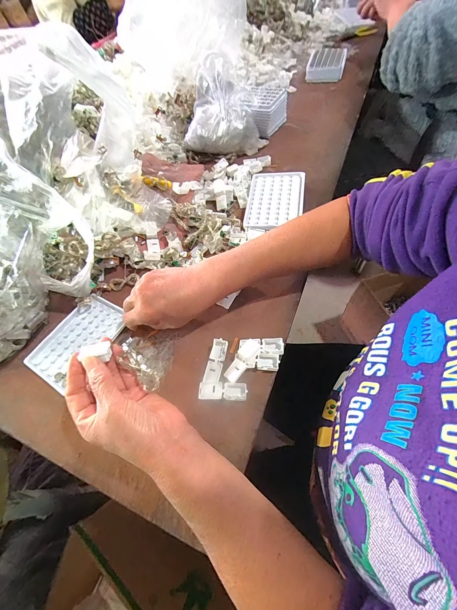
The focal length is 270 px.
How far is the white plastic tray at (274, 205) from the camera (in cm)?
46.5
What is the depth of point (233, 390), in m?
0.30
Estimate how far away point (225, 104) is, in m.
0.48
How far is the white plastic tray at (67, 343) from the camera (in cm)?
38.1
